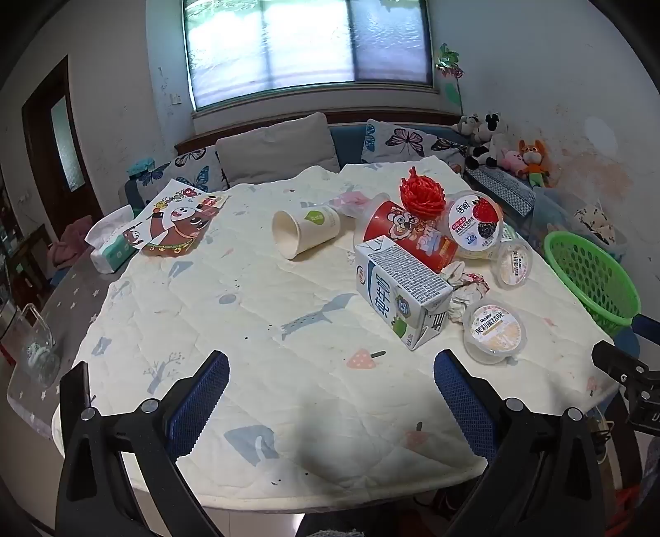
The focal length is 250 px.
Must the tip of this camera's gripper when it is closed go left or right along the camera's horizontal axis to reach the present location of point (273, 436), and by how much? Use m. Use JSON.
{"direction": "left", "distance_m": 0.046}

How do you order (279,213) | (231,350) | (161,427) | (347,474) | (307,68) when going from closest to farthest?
(161,427)
(347,474)
(231,350)
(279,213)
(307,68)

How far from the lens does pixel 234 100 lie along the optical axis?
5.010ft

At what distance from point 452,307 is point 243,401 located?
0.227 meters

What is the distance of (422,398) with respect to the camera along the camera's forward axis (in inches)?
7.65

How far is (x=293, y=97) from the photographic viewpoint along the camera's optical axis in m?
1.565

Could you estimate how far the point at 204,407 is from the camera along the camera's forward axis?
0.080m

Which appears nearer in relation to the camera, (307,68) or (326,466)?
(326,466)

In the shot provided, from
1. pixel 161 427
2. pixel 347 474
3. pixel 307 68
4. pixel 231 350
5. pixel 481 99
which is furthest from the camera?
pixel 307 68

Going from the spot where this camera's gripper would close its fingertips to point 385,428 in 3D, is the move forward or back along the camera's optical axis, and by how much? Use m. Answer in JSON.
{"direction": "forward", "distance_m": 0.049}

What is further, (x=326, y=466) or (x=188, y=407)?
(x=326, y=466)

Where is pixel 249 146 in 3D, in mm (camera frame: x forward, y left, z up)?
(1103, 398, 671)

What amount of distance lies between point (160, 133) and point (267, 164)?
0.826m

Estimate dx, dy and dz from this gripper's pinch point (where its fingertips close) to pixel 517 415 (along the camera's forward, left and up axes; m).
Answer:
(-0.075, -0.060, -0.008)

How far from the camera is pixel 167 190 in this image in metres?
0.522

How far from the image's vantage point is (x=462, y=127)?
1.160 meters

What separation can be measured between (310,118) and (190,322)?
1.183 meters

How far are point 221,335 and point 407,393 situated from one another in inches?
8.16

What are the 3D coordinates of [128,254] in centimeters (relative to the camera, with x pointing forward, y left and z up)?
(44.8, 46.0, 6.2)

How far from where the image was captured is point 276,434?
0.182 m

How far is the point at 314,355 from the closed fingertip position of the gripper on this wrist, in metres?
0.118

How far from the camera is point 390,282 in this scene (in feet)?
0.730

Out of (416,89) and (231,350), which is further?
(416,89)

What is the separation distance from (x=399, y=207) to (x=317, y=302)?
15.3 centimetres

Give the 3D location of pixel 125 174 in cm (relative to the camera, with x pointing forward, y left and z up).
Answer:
(120.3, 139.0, 72.7)

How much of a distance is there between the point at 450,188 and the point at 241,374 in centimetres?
56.3

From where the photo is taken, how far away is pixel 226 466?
157mm
